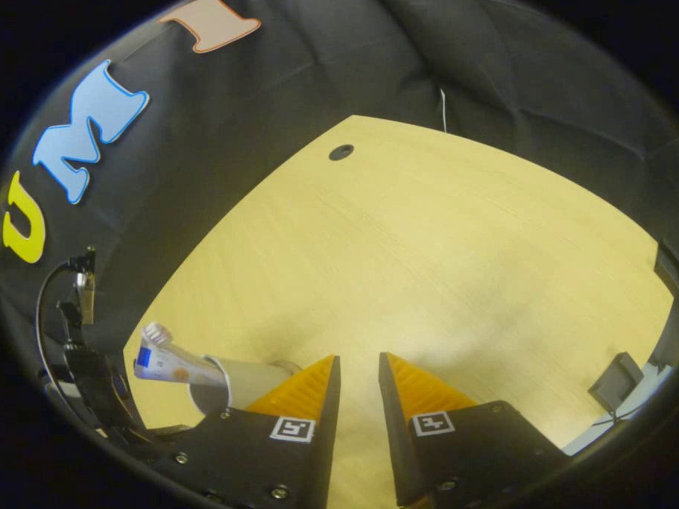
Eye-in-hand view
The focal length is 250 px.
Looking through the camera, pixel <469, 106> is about 17.5 inches away.
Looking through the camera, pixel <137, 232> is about 17.9 inches away.
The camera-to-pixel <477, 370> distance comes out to 6.4 inches.
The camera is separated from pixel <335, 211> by 14.1 inches.
